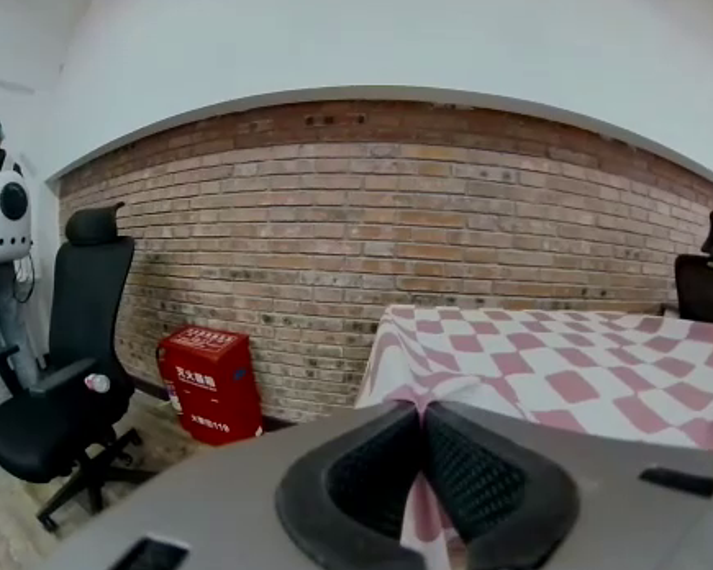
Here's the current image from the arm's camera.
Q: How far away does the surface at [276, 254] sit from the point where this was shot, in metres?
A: I'd estimate 0.931 m.
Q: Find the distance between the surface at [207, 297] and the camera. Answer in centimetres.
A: About 103.8 cm from the camera.
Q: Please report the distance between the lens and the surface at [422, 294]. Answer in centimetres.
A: I'd estimate 85.0 cm.
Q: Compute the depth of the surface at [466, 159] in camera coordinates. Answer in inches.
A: Around 28.3 in.
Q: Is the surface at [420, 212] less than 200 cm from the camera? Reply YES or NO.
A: YES
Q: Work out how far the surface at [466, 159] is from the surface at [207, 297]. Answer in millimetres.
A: That's roughly 1158 mm.
